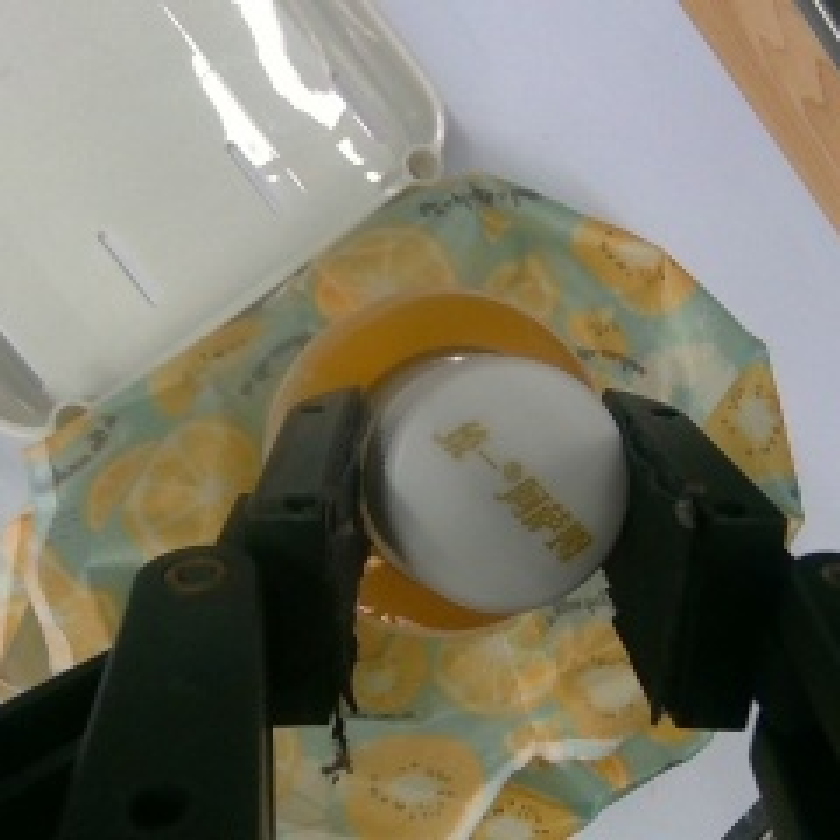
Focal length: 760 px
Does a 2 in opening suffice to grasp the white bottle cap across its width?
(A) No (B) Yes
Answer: B
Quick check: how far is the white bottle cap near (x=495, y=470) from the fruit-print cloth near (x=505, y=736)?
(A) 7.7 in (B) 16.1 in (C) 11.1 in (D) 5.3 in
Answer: A
